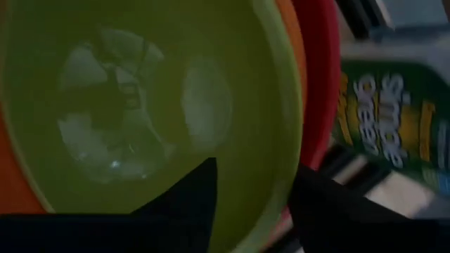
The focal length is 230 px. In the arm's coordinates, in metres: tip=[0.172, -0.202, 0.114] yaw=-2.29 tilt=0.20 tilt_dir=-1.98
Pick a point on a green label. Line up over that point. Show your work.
Green label: at (386, 120)
Going straight down, the gripper lands at: (241, 155)
Error right in the picture ≈ 0.105 m
Error up in the picture ≈ 0.009 m
Picture right, in the arm's axes = (cos(yaw), sin(yaw)) = (cos(-2.29), sin(-2.29)) = (-0.659, -0.752)
Picture up, in the arm's axes = (-sin(yaw), cos(yaw)) = (0.752, -0.659)
Move = error right × picture right + error up × picture up = 0.105 × (-0.659, -0.752) + 0.009 × (0.752, -0.659) = (-0.062, -0.085) m
New position = tip + move = (0.172, -0.202) + (-0.062, -0.085) = (0.110, -0.287) m
Distance to move = √((-0.062)² + (-0.085)²) = 0.105 m
Lined up before moving (within 0.02 m)? 0.105 ≥ 0.02, so no
